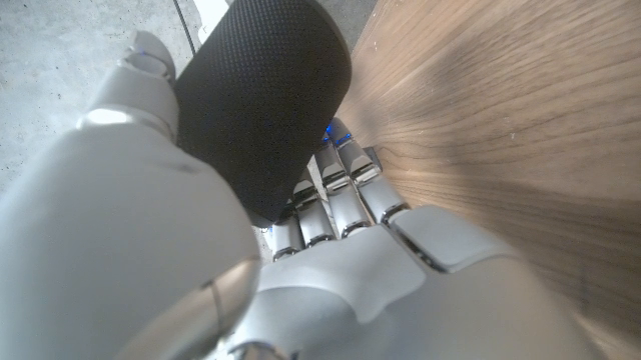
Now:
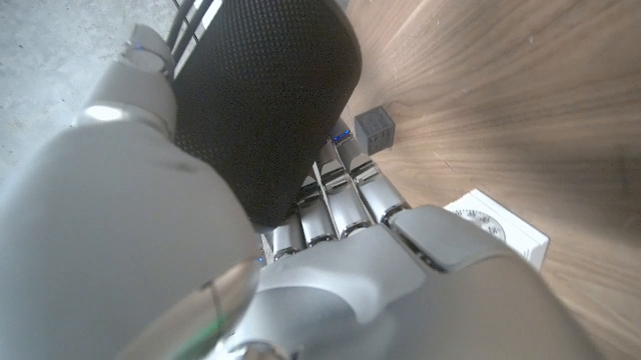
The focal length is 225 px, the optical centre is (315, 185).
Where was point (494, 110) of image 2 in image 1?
[472, 188]
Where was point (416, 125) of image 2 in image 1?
[401, 176]
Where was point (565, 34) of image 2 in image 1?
[543, 141]
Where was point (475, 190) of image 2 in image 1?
hidden
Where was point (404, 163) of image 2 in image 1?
hidden
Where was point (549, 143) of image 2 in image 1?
[519, 238]
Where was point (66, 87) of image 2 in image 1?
[63, 55]
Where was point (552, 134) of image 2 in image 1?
[522, 230]
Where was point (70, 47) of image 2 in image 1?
[77, 18]
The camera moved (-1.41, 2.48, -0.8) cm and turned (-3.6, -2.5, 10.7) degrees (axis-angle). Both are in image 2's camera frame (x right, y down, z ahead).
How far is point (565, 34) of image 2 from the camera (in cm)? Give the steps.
Match in image 1: (543, 141)
Lens distortion: small, but non-square pixels can throw off triangulation
Depth ≈ 13.3 cm
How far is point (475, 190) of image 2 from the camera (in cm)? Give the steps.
Match in image 1: hidden, so can't triangulate
Depth ≈ 25.4 cm
